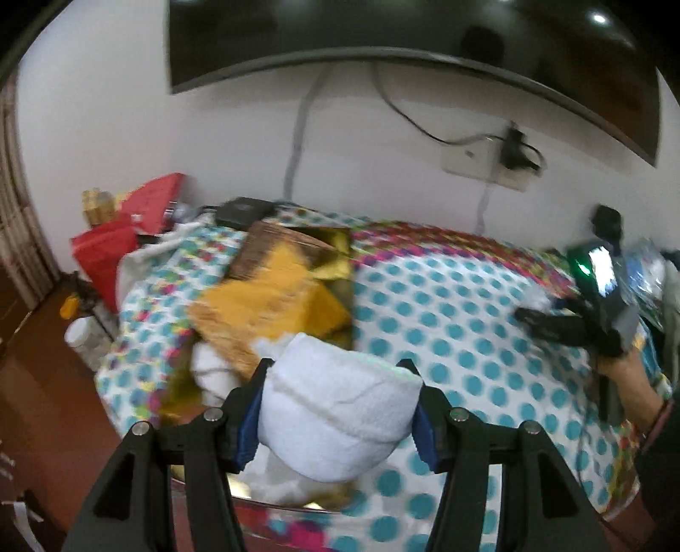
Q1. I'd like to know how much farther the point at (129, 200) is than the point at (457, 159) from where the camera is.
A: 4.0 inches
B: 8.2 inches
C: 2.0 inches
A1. A: 4.0 inches

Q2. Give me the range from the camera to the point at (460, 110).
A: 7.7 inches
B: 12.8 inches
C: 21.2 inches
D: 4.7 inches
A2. B: 12.8 inches

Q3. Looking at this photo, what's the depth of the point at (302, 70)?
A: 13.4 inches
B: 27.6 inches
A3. A: 13.4 inches

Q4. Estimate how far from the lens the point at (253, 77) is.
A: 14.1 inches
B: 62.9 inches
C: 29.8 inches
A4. A: 14.1 inches

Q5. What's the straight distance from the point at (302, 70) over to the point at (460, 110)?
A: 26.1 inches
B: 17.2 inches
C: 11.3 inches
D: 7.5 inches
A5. C: 11.3 inches

